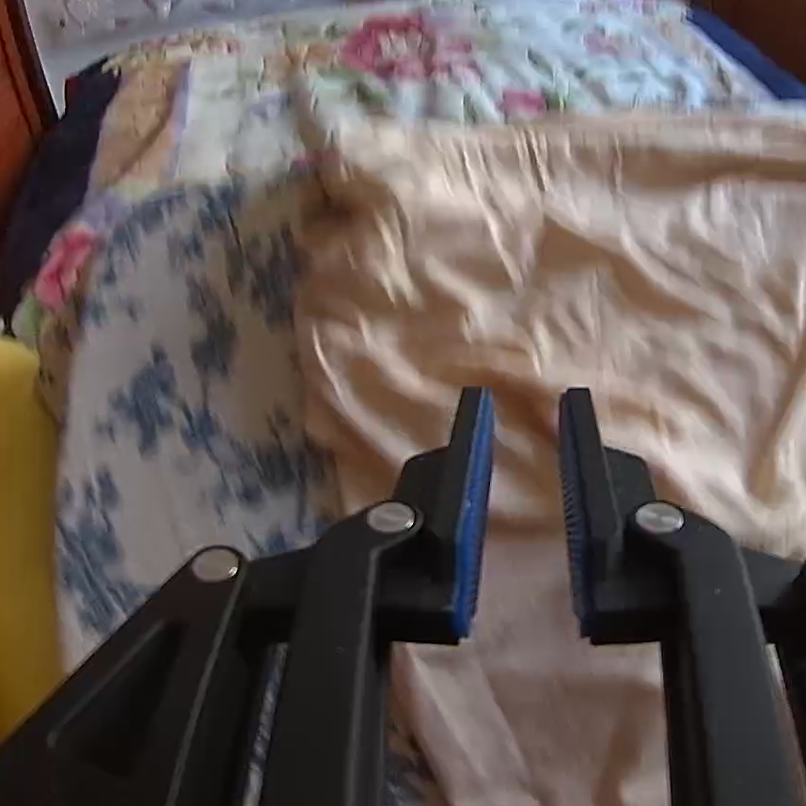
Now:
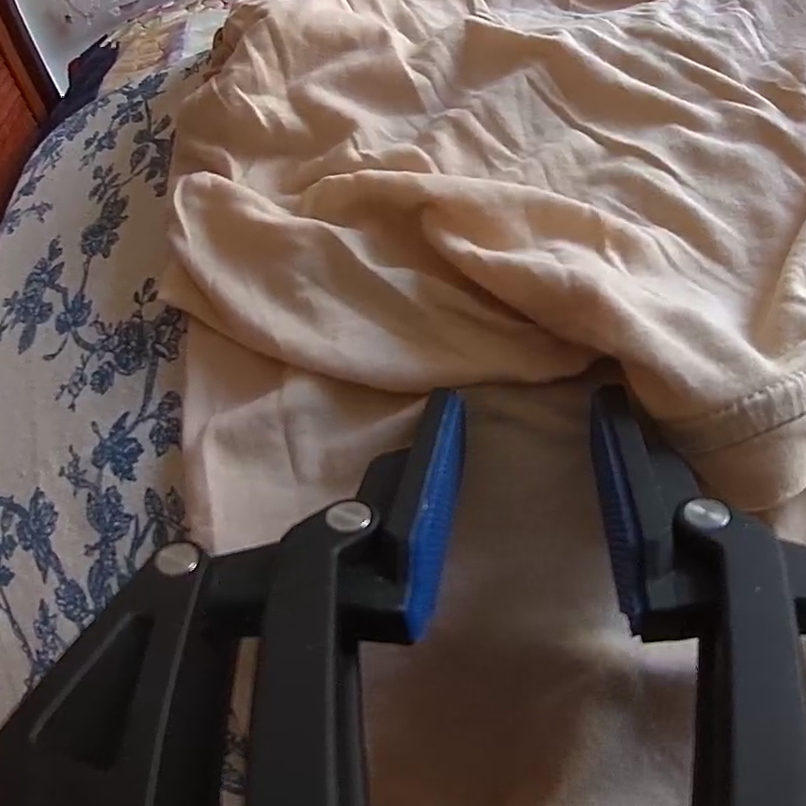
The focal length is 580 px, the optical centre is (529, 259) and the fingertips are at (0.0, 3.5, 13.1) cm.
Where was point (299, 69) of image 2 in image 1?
[418, 246]
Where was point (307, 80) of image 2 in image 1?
[425, 258]
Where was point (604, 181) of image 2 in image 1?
[651, 371]
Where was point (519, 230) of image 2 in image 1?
[603, 413]
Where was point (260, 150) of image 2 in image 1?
[382, 314]
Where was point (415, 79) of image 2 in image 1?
[508, 264]
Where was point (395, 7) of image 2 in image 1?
[484, 185]
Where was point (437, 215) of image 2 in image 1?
[544, 399]
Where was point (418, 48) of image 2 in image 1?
[506, 232]
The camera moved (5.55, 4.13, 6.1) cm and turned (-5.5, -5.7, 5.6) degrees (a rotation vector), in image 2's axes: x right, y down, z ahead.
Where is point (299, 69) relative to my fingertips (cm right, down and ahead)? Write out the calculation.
Same point in image 1: (418, 246)
Lens distortion: too large to triangulate
Estimated depth ~ 18.2 cm
Right of the camera ~ -8.0 cm
Down from the camera ~ -6.6 cm
From the fingertips = (right, down, depth) - fingertips = (-8.0, -6.6, 18.2) - (0.0, 3.5, 13.1) = (-8.0, -10.1, 5.1) cm
Between the fingers? no
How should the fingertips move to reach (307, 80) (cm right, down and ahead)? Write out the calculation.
Same point in image 1: (425, 258)
Lens distortion: too large to triangulate
Estimated depth ~ 18.3 cm
Right of the camera ~ -7.7 cm
Down from the camera ~ -6.2 cm
From the fingertips = (right, down, depth) - fingertips = (-7.7, -6.2, 18.3) - (0.0, 3.5, 13.1) = (-7.7, -9.7, 5.2) cm
Between the fingers? no
